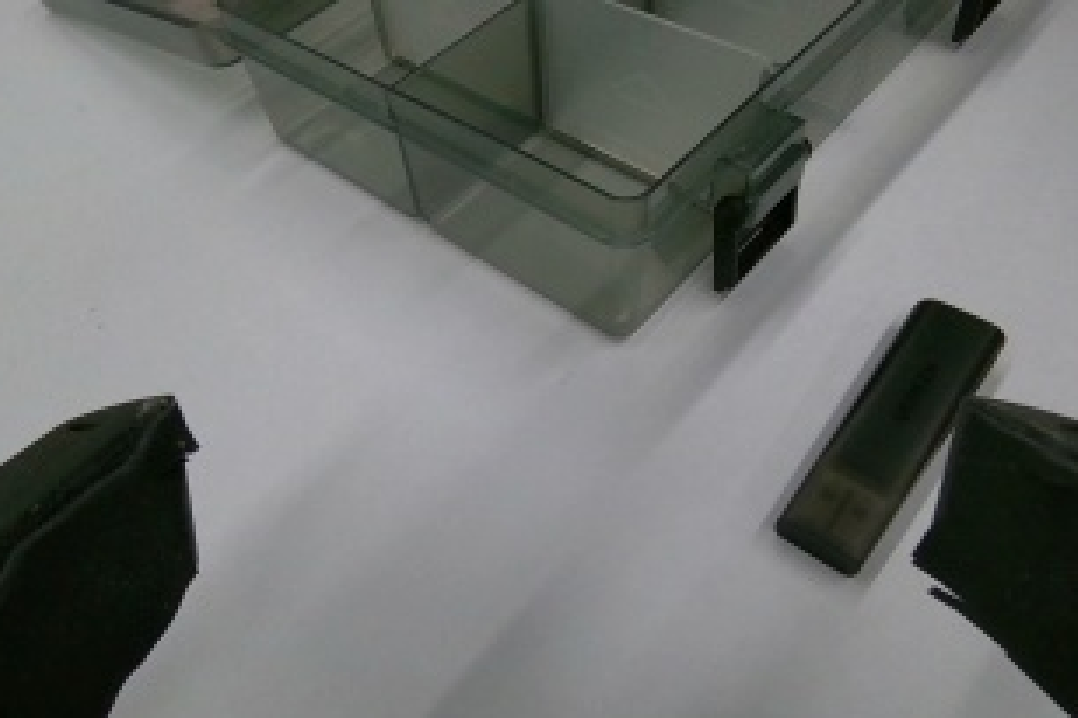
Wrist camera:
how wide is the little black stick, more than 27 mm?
nope
